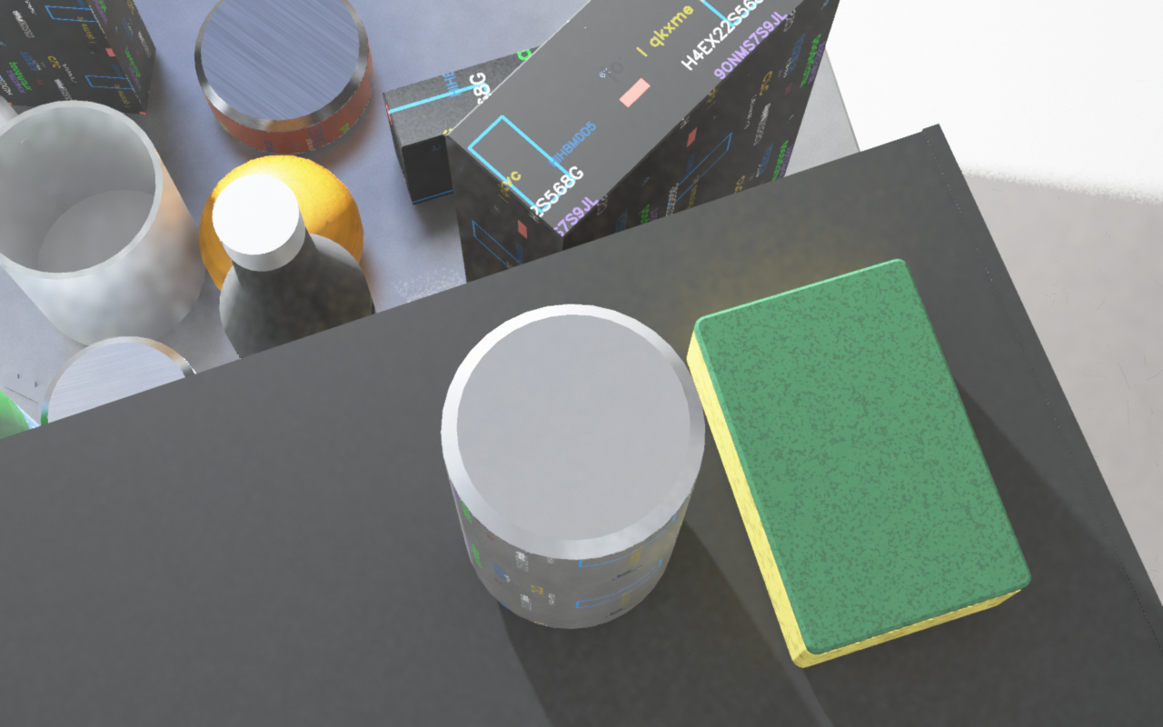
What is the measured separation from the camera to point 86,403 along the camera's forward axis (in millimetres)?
693

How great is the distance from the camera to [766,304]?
0.53 meters

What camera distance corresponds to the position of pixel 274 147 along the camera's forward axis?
2.779 feet

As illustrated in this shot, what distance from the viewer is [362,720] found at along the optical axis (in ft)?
1.72

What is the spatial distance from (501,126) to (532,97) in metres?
0.02

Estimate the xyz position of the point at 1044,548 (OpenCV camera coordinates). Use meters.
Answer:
(0.146, 0.058, 0.542)

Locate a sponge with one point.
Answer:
(853, 463)

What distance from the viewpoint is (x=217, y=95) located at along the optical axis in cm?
83.0

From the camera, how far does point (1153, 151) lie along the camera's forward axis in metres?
1.77

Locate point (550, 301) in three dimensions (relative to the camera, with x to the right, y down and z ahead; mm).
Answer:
(-10, -20, 564)

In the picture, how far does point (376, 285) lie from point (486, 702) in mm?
351

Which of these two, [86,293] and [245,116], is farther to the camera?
[245,116]

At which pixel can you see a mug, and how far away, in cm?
(88, 217), 84.3 cm

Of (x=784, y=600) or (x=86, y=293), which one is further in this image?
(x=86, y=293)

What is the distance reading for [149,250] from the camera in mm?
754

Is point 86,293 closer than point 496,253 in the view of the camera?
No

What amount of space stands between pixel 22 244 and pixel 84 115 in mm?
83

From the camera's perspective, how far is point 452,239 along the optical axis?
2.778ft

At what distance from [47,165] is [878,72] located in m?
1.16
